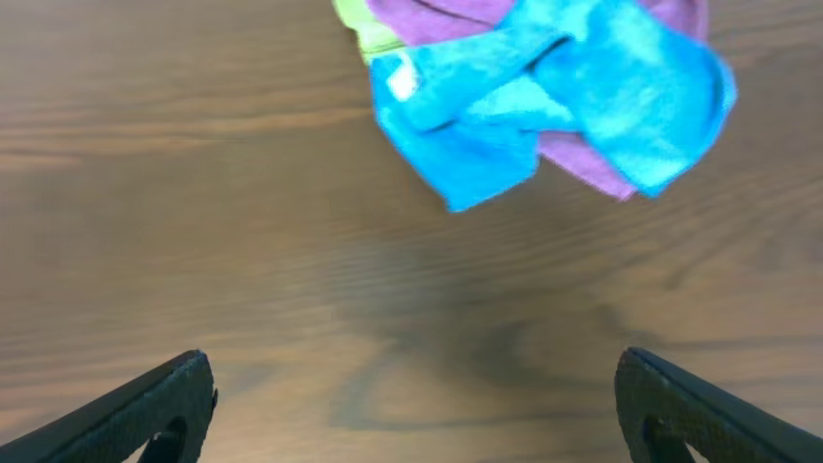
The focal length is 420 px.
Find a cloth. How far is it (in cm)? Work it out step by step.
Location: (647, 113)
Edges: (378, 112), (734, 88)
Span in the image = √((734 − 378)² + (112 − 88)²) = 357 px
Real span ≈ 26.9 cm
Distance from the camera = focal length × real span / span in the image = 420 × 26.9 / 357 = 31.6 cm
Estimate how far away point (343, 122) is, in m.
0.336
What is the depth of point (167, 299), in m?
0.270
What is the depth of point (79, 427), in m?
0.064
